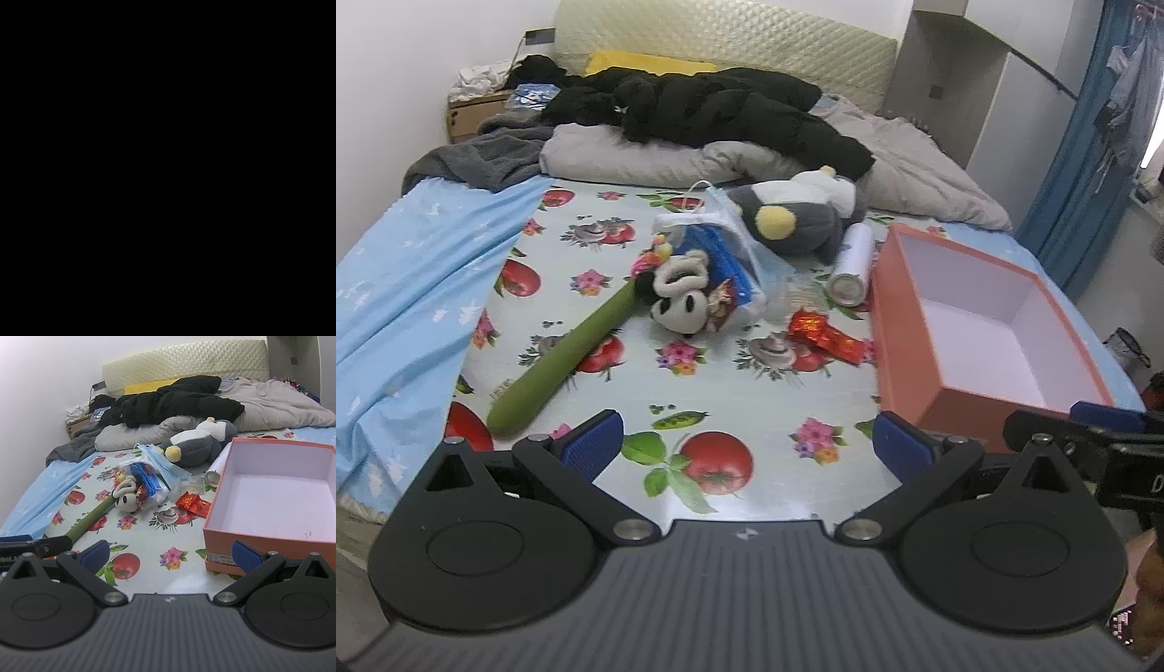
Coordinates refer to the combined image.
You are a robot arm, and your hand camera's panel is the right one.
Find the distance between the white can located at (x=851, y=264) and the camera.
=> 56.0 cm
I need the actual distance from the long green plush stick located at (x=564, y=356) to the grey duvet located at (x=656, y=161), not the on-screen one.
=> 53.0 cm
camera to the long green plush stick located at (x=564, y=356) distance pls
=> 37.3 cm
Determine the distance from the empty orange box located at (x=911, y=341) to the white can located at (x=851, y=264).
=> 20.3 cm
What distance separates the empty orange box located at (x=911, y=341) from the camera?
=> 38.9 cm
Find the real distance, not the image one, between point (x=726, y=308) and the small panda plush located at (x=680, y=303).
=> 5.3 cm
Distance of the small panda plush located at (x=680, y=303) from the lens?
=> 42.2 cm
